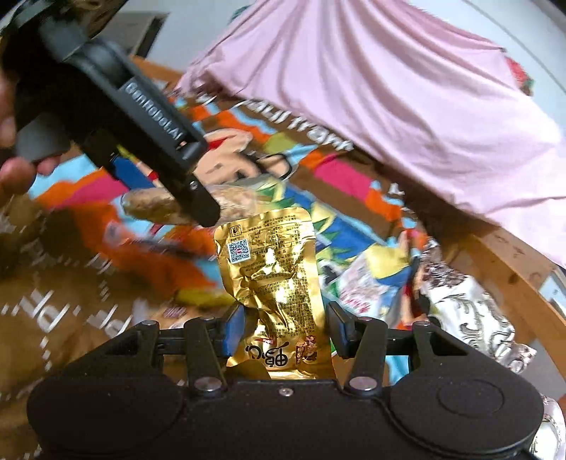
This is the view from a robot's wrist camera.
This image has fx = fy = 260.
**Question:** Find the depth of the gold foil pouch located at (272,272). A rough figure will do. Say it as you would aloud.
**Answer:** one hundred twenty-seven millimetres

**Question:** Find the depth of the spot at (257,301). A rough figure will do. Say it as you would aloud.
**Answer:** one hundred twenty-six millimetres

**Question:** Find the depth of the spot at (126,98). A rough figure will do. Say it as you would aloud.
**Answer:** seventy-eight millimetres

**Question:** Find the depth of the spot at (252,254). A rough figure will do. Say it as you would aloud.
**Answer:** one hundred thirty-one millimetres

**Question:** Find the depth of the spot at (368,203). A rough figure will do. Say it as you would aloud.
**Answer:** six hundred twelve millimetres

